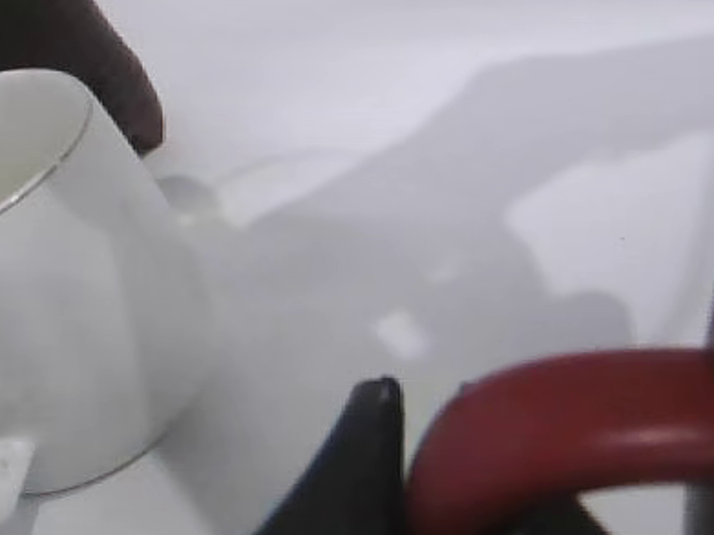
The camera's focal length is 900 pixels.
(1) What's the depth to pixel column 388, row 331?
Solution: about 26.9 cm
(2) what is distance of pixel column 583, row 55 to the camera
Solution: about 34.7 cm
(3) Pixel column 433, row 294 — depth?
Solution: about 27.5 cm
